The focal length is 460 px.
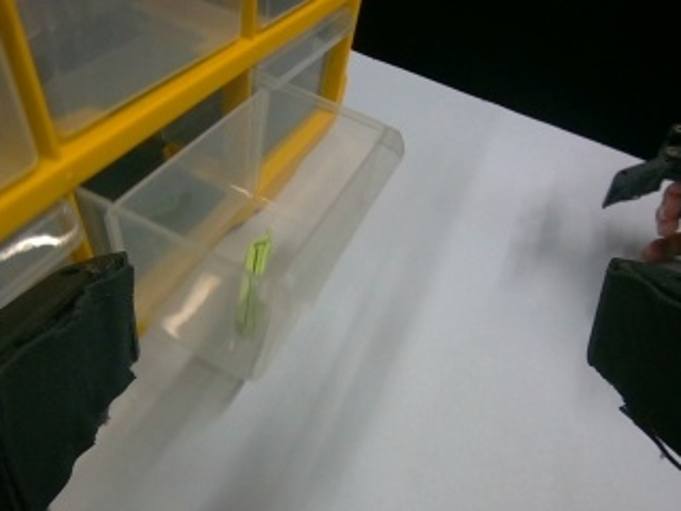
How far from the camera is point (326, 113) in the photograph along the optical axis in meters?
0.23

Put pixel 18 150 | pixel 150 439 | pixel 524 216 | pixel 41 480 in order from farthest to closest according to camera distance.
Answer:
pixel 524 216, pixel 150 439, pixel 18 150, pixel 41 480

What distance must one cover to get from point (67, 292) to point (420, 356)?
0.22m

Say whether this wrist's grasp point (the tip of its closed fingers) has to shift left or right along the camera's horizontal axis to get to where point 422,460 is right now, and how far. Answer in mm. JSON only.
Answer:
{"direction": "right", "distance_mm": 35}

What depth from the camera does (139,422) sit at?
20.8 cm

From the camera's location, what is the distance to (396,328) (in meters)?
0.28

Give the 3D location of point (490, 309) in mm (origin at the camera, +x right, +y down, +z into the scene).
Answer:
(96, 35, 303)

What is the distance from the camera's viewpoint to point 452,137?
43.4cm

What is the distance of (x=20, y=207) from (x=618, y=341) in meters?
0.16

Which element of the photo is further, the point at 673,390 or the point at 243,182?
the point at 243,182

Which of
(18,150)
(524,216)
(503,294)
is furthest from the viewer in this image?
(524,216)

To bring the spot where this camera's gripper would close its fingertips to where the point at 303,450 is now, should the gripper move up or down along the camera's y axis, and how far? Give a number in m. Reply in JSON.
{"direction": "down", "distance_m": 0.086}

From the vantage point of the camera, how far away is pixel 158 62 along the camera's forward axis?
17.4 cm

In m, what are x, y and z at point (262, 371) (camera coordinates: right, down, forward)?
(-0.037, 0.055, 0.219)

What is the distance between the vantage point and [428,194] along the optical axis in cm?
36.8

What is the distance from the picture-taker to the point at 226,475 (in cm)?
20.2

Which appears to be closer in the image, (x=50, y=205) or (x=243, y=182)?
(x=50, y=205)

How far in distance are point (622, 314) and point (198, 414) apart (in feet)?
0.62

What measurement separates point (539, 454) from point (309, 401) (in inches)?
4.84

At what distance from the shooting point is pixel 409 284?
0.989 ft

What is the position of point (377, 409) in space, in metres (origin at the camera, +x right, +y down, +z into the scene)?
(0.019, 0.080, 0.240)

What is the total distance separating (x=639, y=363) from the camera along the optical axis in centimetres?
8.0

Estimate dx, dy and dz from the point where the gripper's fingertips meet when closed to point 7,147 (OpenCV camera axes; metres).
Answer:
(-0.101, -0.038, 0.014)

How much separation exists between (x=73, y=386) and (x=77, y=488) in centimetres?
15.5

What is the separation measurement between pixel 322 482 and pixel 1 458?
0.18 m

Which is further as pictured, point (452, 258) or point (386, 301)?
point (452, 258)

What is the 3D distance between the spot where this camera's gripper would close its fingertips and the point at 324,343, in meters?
0.15
